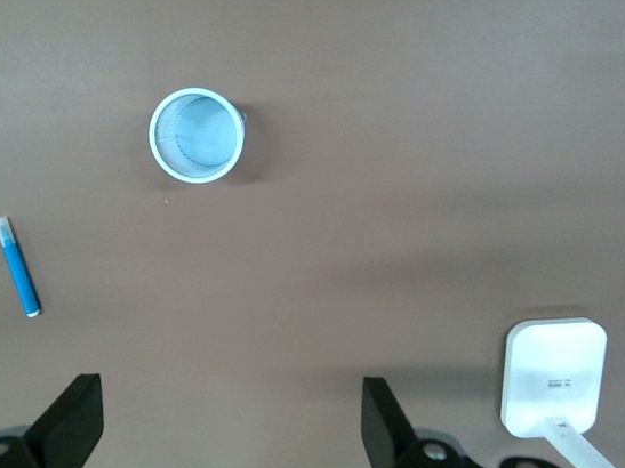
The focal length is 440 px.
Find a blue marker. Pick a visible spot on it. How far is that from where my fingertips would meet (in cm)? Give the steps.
Where the fingertips would meet: pixel (237, 387), depth ≈ 16.4 cm
Blue marker: pixel (16, 264), depth ≈ 55.2 cm
Ahead = object depth - fingertip depth = 55.2 - 16.4 = 38.8 cm
Right of the fingertips ≈ -30.3 cm
Down from the fingertips ≈ -1.2 cm
Distance = √(ahead² + right² + down²) = √(38.8² + (-30.3)² + (-1.2)²) = 49.2 cm
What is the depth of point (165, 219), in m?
0.542
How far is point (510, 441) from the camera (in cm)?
60.8
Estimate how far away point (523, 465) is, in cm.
9.8
